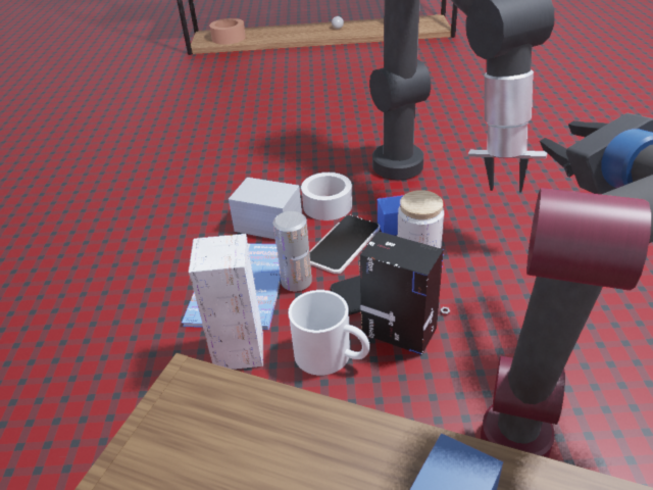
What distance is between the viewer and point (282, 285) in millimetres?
1014

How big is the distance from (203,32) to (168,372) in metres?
1.675

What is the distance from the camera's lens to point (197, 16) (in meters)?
2.224

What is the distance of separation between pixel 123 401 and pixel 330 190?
0.584 m

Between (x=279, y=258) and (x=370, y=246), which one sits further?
(x=279, y=258)

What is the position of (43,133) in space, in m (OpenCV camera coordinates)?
(-0.727, -0.287, 1.529)

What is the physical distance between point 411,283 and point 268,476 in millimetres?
365

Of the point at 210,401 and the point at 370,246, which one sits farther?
the point at 370,246

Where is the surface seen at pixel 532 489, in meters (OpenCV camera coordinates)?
(0.171, 0.203, 0.494)

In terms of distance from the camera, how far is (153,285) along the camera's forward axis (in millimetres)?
1039

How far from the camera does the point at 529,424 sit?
696mm

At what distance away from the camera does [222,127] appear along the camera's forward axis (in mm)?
1501

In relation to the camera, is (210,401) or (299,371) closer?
(210,401)

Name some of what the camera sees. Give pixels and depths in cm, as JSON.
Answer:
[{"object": "mug", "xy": [322, 344], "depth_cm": 82.3}, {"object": "box", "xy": [400, 291], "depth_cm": 82.6}, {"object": "jar", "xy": [421, 217], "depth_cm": 99.6}, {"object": "phone", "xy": [343, 244], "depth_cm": 108.7}]

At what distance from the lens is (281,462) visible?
1.725 ft

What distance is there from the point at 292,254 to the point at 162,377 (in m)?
0.381

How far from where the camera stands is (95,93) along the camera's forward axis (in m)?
1.712

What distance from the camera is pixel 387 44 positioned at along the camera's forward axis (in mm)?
1119
